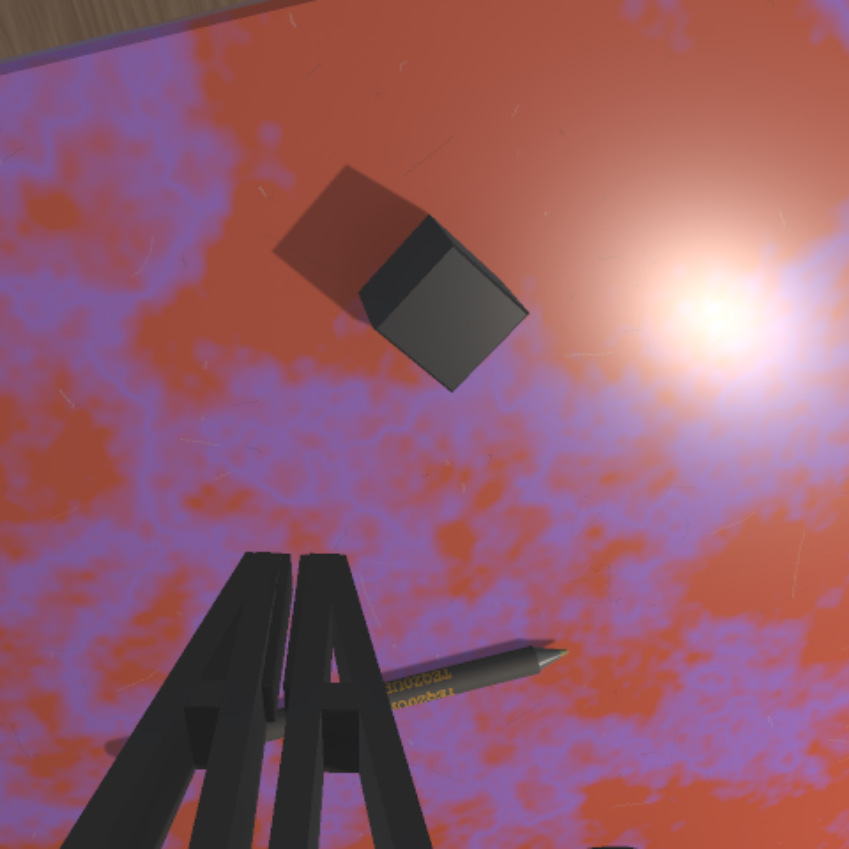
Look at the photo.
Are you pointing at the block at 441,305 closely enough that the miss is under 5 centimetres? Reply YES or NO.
YES
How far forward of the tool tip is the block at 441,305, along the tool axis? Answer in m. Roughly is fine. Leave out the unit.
0.11
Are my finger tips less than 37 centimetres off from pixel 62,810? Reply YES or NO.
YES
